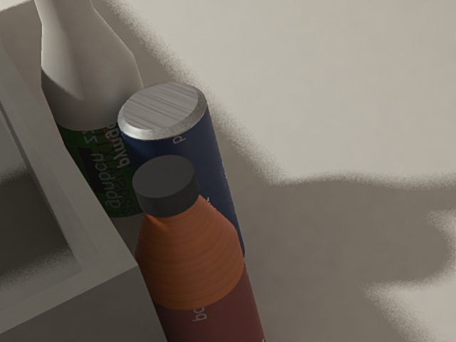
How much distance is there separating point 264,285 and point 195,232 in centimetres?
16.2

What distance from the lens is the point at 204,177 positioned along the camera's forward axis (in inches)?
21.10

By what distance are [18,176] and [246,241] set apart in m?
0.207

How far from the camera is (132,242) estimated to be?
0.617 metres

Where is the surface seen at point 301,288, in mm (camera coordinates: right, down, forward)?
(47, 75, 578)

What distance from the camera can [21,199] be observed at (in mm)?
694

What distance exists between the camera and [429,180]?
62.9 centimetres

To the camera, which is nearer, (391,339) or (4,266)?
(391,339)

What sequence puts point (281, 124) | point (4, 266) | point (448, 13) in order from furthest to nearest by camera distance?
point (448, 13) > point (281, 124) > point (4, 266)

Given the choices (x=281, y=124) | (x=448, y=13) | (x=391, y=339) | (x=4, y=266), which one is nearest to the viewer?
(x=391, y=339)

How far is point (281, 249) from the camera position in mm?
608

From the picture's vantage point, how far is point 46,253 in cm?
64.4

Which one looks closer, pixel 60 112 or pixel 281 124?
pixel 60 112

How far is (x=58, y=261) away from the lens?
2.084 feet

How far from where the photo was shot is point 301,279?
22.99 inches

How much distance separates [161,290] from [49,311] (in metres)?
0.085

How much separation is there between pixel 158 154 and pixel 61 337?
15.8cm

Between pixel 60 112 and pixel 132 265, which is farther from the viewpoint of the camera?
pixel 60 112

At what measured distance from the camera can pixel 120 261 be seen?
38.4 cm

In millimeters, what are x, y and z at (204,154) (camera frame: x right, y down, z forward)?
(-14, -10, 528)

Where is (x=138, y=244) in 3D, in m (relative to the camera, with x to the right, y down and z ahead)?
(-0.045, 0.037, 0.454)

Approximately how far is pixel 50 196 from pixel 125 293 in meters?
0.201
